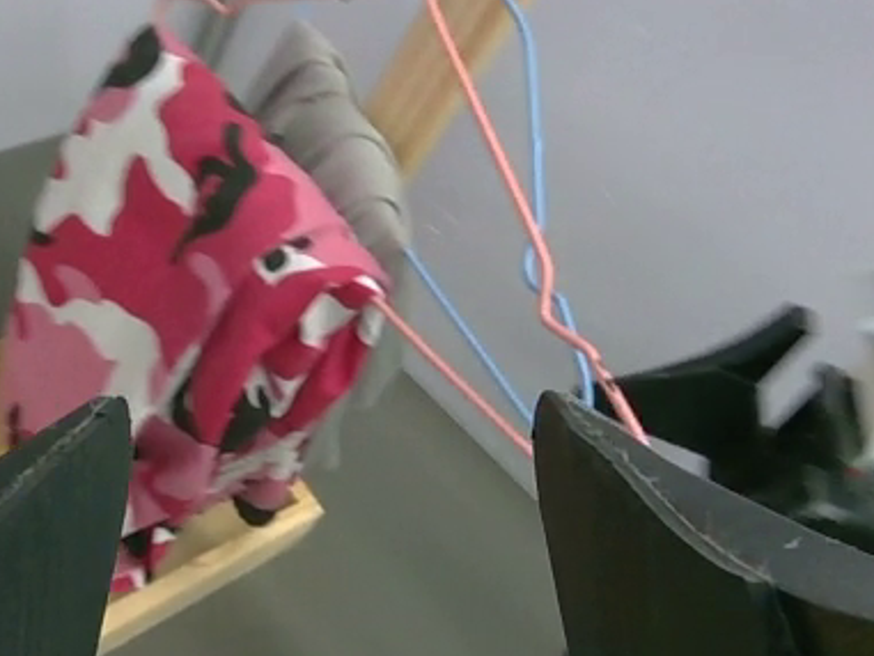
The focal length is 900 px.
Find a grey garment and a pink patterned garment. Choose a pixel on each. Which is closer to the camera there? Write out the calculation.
Grey garment: pixel (303, 104), depth ≈ 52.8 cm
Pink patterned garment: pixel (198, 287), depth ≈ 44.7 cm
Compare the depths: 44.7 < 52.8
Closer to the camera: pink patterned garment
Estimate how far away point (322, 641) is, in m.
0.691
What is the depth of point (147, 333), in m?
0.479
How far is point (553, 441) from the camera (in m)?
0.136
